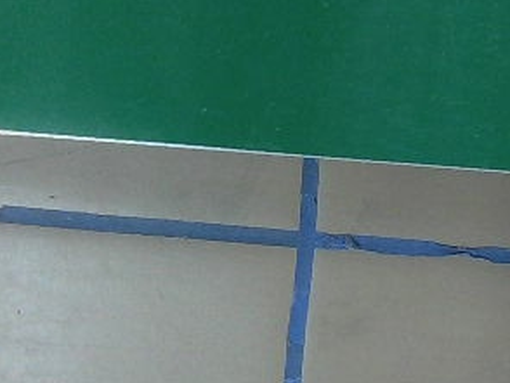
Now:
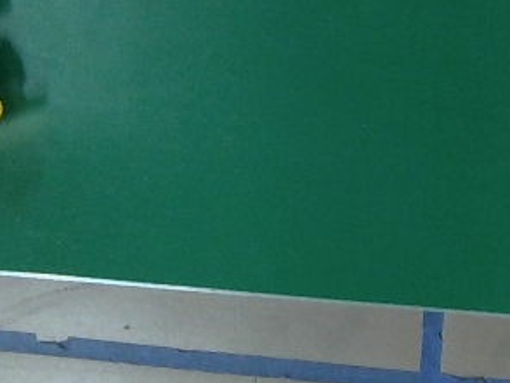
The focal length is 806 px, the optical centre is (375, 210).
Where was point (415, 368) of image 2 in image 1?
[295, 227]
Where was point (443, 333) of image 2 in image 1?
[318, 198]
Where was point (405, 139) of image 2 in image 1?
[274, 19]
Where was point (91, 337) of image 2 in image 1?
[22, 204]
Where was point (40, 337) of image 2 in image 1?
out of view
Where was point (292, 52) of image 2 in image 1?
out of view
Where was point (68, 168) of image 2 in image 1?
[4, 41]
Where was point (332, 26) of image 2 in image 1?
out of view
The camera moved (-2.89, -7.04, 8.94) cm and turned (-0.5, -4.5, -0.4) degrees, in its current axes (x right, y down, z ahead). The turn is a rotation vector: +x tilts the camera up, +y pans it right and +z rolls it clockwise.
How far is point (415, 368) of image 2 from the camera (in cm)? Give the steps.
Match in image 1: (295, 227)
Lens distortion: small
Corrected for the turn = (295, 227) rotated by (0.5, 4.5, 0.4) degrees = (358, 220)
Disparity in y = 220 - 368 = -148 px
Pixels from centre = 220 - 210 = 10 px
Depth = (focal length * move down - pixels from centre * move ahead) / disparity = (806 * (-7.04) - 10 * 8.94) / (-148) = (-5674.24 - 89.4) / (-148) = -5763.64 / (-148) = 38.9 cm
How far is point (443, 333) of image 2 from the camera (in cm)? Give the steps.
Match in image 1: (318, 198)
Lens distortion: small
Corrected for the turn = (318, 198) rotated by (0.5, 4.5, 0.4) degrees = (382, 191)
Disparity in y = 191 - 333 = -142 px
Pixels from centre = 191 - 210 = -19 px
Depth = (focal length * move down - pixels from centre * move ahead) / disparity = (806 * (-7.04) - (-19) * 8.94) / (-142) = (-5674.24 - (-169.86)) / (-142) = -5504.38 / (-142) = 38.8 cm
